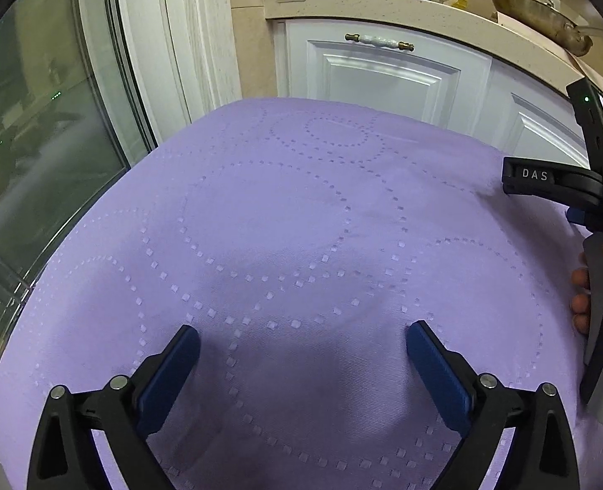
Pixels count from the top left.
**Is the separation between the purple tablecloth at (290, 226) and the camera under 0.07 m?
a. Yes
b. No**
b

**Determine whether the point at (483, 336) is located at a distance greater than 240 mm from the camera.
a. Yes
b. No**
b

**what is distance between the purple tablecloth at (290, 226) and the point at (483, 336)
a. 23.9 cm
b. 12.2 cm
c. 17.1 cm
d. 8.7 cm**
b

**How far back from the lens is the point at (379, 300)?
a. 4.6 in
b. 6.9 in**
a

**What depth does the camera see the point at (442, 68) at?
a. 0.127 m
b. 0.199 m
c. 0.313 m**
c

